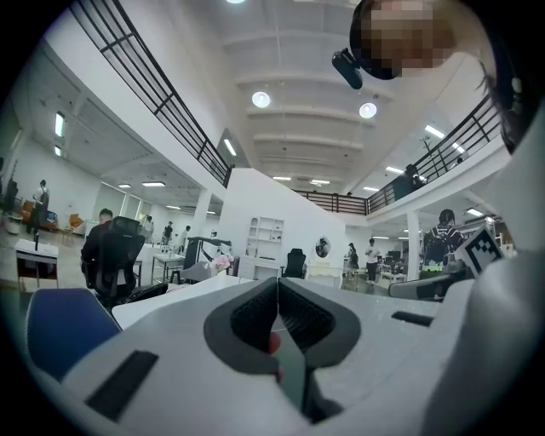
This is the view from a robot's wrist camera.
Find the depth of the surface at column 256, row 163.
6602mm.
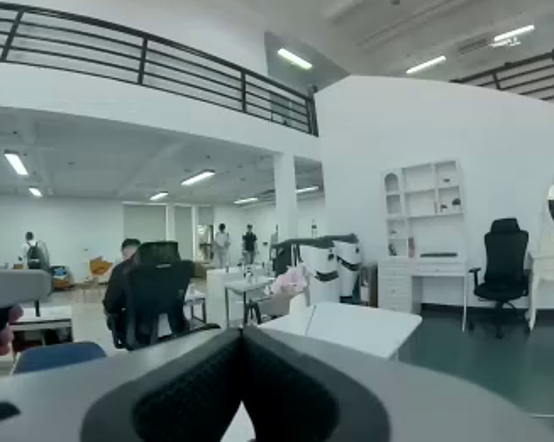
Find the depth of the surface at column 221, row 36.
3225mm.
